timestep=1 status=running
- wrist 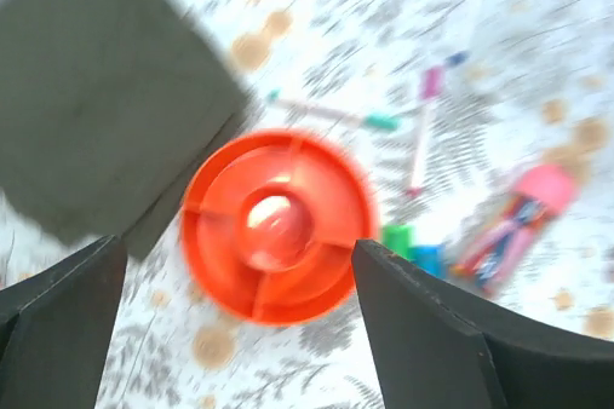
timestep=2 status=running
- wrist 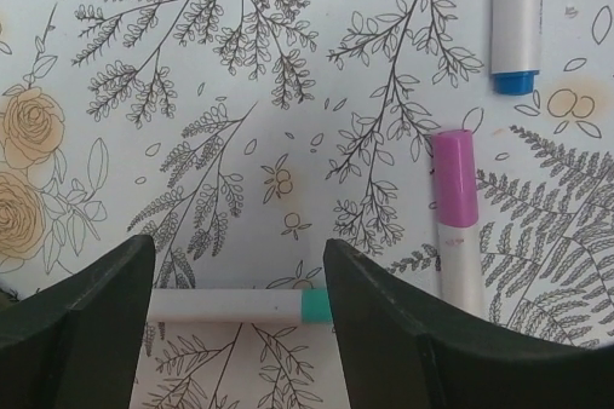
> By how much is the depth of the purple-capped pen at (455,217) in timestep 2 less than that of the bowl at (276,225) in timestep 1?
22.3 centimeters
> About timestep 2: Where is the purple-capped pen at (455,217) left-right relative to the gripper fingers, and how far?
right by 7.0 centimeters
